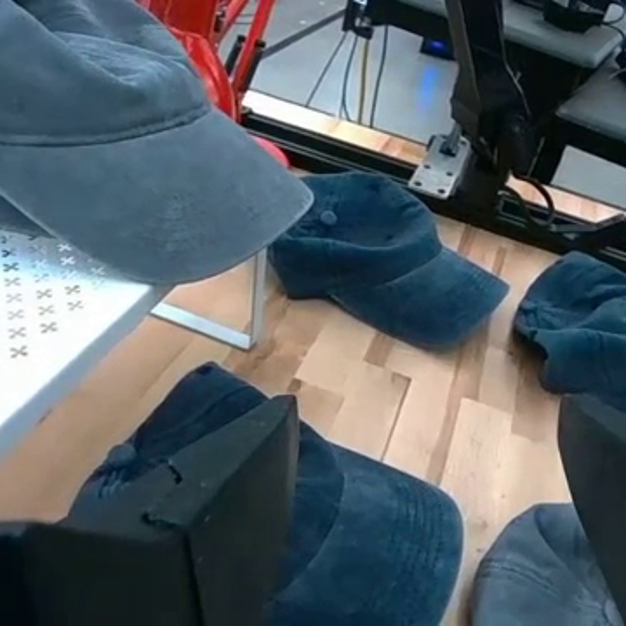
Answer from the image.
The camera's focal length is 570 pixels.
Which side of the photo, top or bottom, should a crop start from so that the blue hat near (376, 529) disappears before the grey hat near (51, 87)?
bottom
Which half, bottom or top, does the grey hat near (51, 87) occupy after the frame is given a three-quarter turn clockwise?
bottom
Does the grey hat near (51, 87) fall inside the right half of the frame?
no
